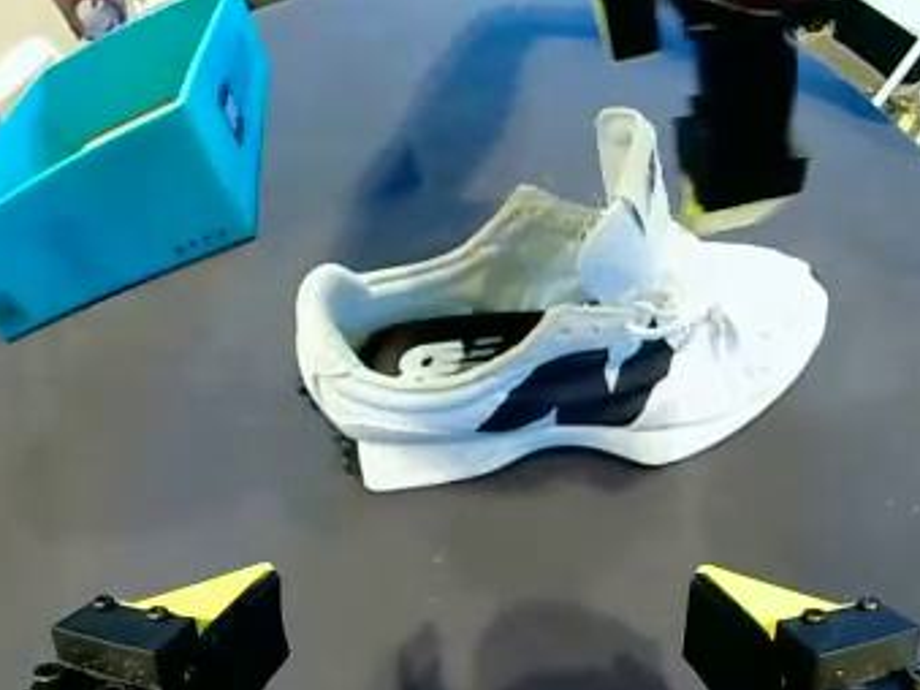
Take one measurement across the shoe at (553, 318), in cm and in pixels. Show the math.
True size ≈ 14.6 cm
Edge pixels: (495, 211), (630, 460)
Size in the image = √((630 − 495)² + (460 − 211)²) = 283 px
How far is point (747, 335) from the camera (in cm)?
28.1
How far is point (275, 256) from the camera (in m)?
0.427
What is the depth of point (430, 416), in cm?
26.0
